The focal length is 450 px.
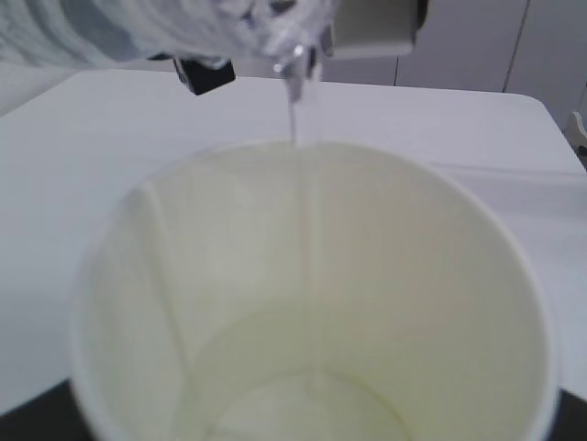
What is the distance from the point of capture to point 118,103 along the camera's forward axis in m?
0.508

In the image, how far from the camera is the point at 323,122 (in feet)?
1.551

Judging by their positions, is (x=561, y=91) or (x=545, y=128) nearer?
(x=545, y=128)

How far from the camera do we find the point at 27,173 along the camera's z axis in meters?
0.382

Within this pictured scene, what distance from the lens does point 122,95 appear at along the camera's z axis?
0.528 m

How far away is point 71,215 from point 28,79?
0.305 m

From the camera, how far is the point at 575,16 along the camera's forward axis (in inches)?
55.62

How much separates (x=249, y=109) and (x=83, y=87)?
213 mm

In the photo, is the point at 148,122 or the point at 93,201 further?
the point at 148,122

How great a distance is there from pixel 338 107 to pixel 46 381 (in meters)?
0.386

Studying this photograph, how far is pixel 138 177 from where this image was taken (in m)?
0.378

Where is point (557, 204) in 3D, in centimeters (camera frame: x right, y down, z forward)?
(20.4, -0.1, 35.2)

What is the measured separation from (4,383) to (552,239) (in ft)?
1.115

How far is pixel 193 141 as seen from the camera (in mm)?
435

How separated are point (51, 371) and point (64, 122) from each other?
313 millimetres

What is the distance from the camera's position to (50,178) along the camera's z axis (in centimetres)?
37.6

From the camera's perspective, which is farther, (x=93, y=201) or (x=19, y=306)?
(x=93, y=201)

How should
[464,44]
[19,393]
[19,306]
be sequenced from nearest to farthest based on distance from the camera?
[19,393], [19,306], [464,44]

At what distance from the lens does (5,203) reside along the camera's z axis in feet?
1.137

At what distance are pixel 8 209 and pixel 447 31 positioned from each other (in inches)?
56.09

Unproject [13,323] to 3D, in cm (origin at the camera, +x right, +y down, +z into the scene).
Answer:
(-15.5, 6.5, 25.2)

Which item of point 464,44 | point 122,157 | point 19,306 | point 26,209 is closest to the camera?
point 19,306

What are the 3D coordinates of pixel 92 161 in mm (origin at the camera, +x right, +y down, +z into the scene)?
(-178, -39, 401)
